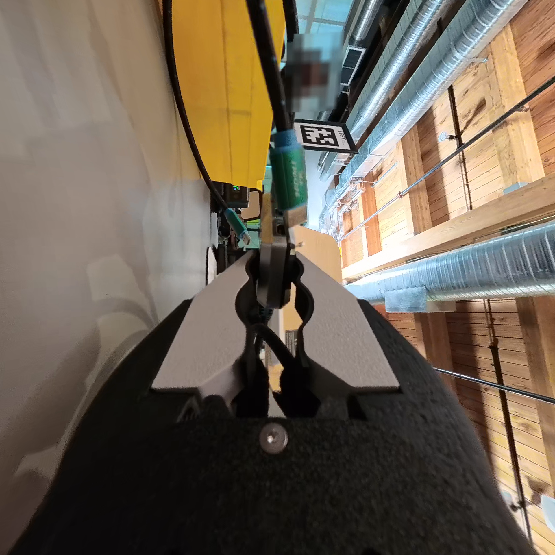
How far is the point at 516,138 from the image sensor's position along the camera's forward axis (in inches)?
83.93

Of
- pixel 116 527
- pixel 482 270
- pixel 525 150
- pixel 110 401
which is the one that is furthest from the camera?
pixel 525 150

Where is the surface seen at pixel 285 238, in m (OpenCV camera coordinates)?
(0.004, -0.019, 0.114)

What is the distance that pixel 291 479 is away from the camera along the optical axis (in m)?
0.044

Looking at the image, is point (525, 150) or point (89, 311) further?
point (525, 150)

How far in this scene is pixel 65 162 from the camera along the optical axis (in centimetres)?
8.6

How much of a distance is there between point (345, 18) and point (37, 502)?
21.956 feet

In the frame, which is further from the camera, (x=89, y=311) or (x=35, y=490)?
(x=89, y=311)

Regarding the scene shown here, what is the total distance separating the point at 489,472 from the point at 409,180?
4.165 metres

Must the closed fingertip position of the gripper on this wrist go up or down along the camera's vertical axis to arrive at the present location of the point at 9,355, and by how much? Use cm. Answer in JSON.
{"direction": "down", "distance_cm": 3.7}

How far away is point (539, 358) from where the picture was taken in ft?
6.147

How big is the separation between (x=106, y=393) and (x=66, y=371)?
0.127 ft

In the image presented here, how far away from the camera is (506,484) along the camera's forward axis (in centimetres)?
245.4

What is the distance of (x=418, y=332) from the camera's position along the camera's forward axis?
3176 mm

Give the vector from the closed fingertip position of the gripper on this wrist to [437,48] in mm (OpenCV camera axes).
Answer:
(1723, -2439, 2349)

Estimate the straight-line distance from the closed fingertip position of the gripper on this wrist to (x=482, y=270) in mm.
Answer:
2330

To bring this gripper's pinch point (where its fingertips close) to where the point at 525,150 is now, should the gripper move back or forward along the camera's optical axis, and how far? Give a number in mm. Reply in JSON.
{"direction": "forward", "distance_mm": 1972}

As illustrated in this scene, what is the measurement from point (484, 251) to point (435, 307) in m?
0.747

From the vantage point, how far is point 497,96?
2227 mm

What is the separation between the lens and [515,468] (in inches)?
92.00

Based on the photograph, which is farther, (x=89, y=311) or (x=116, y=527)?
(x=89, y=311)

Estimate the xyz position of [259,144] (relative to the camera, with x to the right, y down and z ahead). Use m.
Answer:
(-0.024, -0.177, 0.310)

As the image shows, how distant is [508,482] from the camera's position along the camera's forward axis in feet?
7.994

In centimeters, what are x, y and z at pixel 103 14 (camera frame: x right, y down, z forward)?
(-8.3, -12.6, 11.1)

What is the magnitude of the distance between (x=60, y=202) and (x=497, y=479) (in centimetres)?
414.2

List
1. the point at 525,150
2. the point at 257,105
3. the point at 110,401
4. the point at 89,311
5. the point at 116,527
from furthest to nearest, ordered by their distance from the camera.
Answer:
the point at 525,150 > the point at 257,105 > the point at 89,311 > the point at 110,401 > the point at 116,527
